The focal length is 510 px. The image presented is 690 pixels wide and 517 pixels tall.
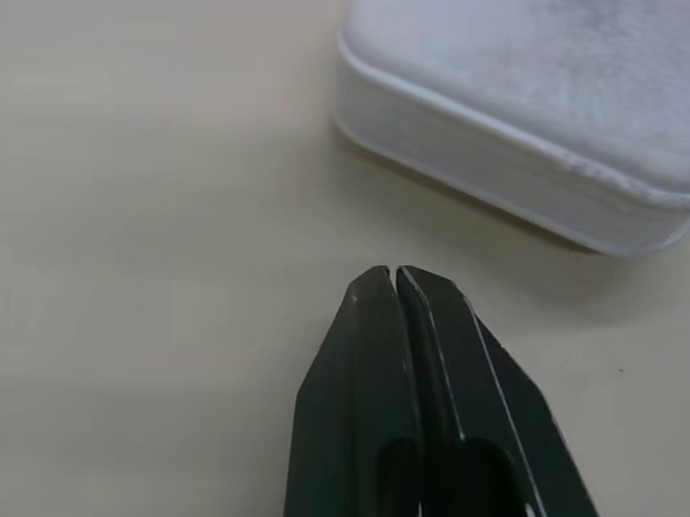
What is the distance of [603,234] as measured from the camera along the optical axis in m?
0.107

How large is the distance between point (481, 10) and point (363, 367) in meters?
0.085

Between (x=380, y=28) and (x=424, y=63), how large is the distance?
0.044ft

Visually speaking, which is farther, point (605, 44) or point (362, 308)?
point (605, 44)

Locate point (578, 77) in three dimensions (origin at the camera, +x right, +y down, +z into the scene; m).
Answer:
(0.046, -0.036, 0.099)

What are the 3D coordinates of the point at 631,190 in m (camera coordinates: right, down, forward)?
(0.053, -0.013, 0.094)

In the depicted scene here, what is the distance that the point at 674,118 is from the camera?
0.095 metres

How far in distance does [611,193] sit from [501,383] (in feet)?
0.175

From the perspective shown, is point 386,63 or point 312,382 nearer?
point 312,382

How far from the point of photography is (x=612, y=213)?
101mm

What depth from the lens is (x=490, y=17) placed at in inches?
4.22

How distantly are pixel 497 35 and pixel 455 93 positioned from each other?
1.8 cm

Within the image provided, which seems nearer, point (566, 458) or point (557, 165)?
point (566, 458)

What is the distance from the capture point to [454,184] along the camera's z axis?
0.388 feet

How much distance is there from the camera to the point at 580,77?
0.099m

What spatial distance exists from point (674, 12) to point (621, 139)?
41 millimetres

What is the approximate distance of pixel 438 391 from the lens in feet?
0.199

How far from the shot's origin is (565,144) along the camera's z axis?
0.095m

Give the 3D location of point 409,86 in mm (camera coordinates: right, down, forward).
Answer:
(13, -35, 102)

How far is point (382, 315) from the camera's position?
7.2cm
